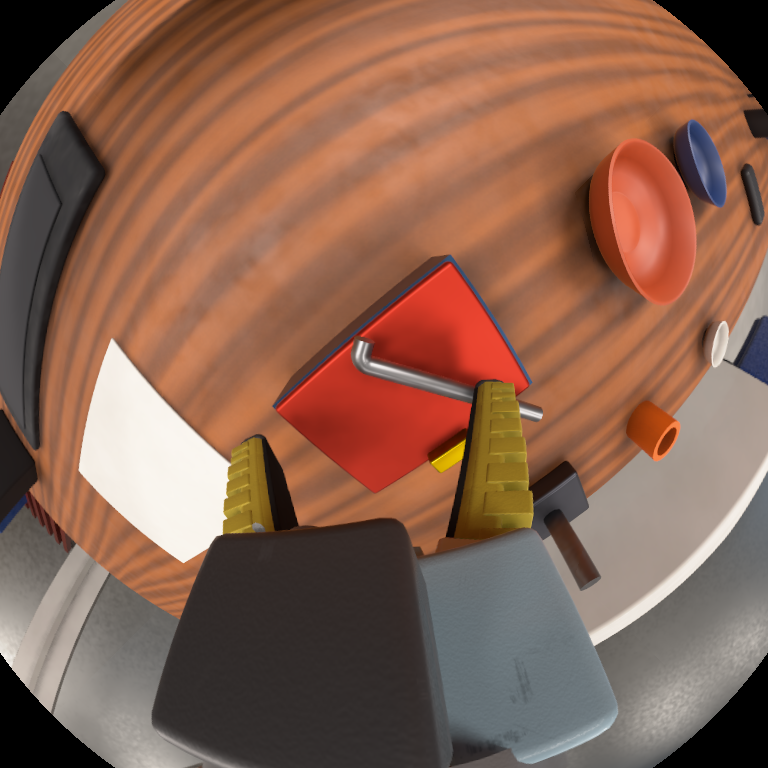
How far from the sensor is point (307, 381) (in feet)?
0.514

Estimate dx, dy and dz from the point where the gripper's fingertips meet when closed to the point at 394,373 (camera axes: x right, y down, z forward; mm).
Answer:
(11, -30, -4)

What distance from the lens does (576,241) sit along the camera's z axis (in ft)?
0.583

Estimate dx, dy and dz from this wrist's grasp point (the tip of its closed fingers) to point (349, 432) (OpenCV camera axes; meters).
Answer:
(-0.015, 0.005, 0.031)

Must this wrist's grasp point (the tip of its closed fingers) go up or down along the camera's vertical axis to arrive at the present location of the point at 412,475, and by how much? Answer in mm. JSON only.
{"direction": "down", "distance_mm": 64}

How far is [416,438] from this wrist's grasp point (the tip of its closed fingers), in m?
0.046

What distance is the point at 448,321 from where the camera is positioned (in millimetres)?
146

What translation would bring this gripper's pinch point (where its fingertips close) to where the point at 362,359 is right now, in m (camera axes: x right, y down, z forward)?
(-0.004, -0.036, -0.008)

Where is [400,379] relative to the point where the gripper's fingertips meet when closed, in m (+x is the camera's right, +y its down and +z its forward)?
(0.014, -0.027, -0.002)

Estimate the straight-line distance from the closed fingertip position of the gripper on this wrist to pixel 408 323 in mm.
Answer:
60

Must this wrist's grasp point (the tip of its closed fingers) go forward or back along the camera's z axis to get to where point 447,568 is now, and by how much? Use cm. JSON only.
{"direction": "back", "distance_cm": 9.8}

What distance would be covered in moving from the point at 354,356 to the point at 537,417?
112 mm

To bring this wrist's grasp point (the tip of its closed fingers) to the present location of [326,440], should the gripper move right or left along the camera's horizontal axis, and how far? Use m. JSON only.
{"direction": "left", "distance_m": 0.030}

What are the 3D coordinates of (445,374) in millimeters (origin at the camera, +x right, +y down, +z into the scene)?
(35, -5, 159)

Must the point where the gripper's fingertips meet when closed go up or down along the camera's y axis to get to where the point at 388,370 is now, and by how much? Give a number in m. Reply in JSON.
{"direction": "up", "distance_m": 0.031}

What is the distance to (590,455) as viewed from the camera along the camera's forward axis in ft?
0.894

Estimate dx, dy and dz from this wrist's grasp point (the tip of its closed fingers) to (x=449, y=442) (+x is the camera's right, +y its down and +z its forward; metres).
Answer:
(0.048, 0.013, 0.035)

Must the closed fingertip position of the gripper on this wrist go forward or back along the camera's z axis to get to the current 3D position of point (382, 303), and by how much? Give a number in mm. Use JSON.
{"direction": "forward", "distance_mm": 23}
